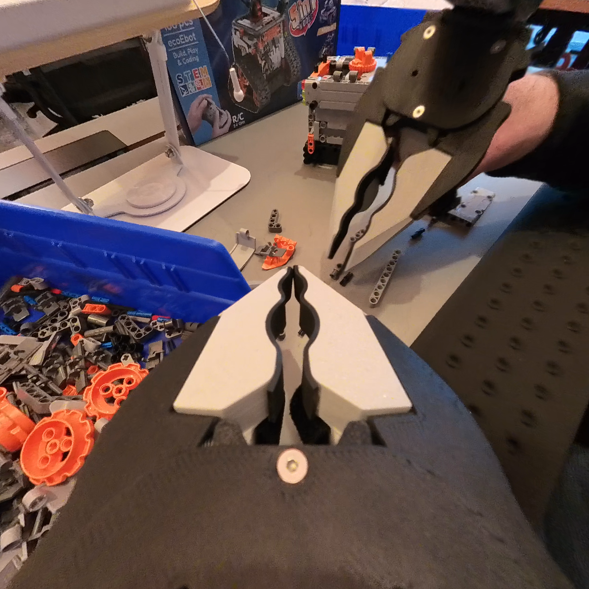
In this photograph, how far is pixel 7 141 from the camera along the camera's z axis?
2142 millimetres

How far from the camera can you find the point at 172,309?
205 mm

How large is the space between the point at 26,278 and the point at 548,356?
1.486ft

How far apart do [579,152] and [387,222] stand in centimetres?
16.1

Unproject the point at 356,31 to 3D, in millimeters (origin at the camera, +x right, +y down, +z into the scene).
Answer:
(113, -482, 453)

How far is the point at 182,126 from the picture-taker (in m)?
0.37

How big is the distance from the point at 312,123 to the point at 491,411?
337mm

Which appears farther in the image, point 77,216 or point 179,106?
point 179,106

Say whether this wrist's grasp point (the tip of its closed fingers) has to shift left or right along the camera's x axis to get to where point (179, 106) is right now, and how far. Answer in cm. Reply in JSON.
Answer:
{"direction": "left", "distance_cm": 16.2}

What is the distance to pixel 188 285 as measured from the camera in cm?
17.0

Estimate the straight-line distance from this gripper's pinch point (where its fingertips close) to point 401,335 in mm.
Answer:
114

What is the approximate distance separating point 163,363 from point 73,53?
0.26m

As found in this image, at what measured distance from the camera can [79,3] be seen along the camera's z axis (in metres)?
0.17

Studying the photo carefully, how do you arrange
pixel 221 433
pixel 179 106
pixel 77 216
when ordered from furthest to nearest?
pixel 179 106 > pixel 77 216 > pixel 221 433

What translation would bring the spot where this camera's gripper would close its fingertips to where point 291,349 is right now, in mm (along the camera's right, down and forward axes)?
(-3, 61, 52)

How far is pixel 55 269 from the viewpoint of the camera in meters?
0.21

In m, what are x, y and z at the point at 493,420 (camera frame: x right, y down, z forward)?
(0.121, 0.077, 0.150)

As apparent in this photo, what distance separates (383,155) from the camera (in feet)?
0.57

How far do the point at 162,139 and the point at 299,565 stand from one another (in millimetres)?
537

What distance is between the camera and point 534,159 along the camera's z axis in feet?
0.64

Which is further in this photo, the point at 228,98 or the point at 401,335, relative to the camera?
the point at 228,98

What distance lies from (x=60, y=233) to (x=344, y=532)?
0.736 feet

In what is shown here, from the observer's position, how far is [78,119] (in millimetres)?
1062

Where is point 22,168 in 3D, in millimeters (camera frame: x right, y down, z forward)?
(-429, -199, 390)

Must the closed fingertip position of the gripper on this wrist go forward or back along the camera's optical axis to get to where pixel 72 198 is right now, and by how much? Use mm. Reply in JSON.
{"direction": "forward", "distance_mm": 118}

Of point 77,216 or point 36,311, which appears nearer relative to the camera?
point 77,216

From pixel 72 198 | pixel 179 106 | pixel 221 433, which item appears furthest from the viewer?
pixel 179 106
